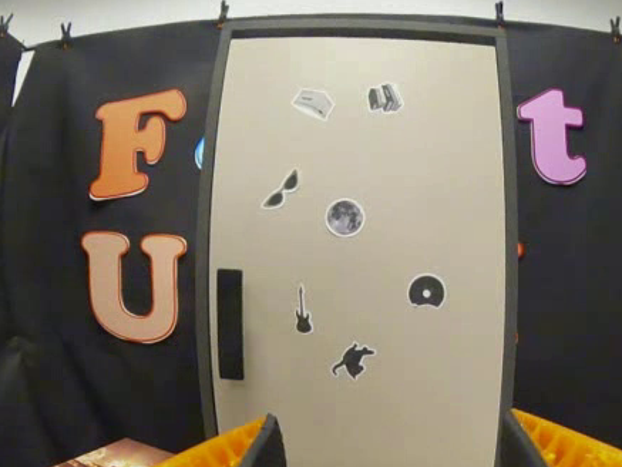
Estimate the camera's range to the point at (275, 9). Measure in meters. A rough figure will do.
1.46 m
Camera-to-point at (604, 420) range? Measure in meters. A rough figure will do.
0.96 m
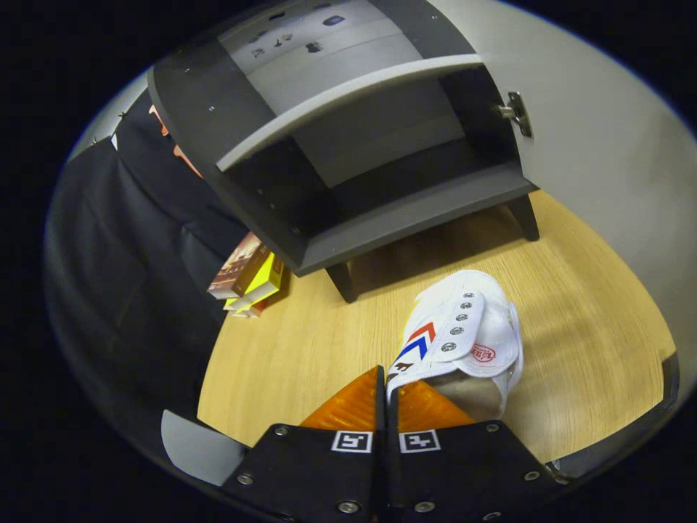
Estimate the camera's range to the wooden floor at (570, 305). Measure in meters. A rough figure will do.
0.19 m
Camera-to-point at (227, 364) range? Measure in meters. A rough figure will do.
0.49 m
